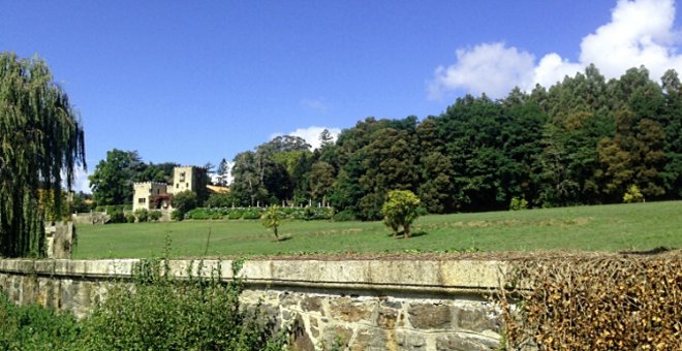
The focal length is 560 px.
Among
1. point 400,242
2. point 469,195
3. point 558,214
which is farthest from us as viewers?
point 469,195

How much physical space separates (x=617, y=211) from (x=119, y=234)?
42959mm

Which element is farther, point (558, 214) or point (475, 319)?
point (558, 214)

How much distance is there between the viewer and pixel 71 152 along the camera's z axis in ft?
51.1

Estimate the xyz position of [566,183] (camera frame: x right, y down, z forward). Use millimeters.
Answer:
(21495, 738, 53062)

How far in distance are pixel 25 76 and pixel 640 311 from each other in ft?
52.3

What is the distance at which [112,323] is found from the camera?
20.3 ft

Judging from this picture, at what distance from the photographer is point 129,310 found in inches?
238

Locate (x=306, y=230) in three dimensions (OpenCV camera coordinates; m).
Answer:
(-2.63, 4.21, 42.41)

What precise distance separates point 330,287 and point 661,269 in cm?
280

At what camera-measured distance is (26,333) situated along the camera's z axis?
8117mm

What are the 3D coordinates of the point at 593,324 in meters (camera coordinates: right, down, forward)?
(1.53, 0.90, 3.38)

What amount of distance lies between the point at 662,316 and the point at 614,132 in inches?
2182

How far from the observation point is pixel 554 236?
23656 mm

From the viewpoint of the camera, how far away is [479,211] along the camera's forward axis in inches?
2223

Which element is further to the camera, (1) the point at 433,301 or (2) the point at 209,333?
(2) the point at 209,333

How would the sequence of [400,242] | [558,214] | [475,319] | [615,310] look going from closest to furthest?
1. [615,310]
2. [475,319]
3. [400,242]
4. [558,214]

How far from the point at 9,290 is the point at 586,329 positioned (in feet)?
37.4

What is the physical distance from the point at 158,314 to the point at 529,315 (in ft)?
12.3

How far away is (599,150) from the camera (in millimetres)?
51500

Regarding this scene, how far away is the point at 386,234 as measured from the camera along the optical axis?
3209cm

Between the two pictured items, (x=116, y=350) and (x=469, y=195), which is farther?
(x=469, y=195)

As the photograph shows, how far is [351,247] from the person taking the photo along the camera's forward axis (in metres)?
26.1
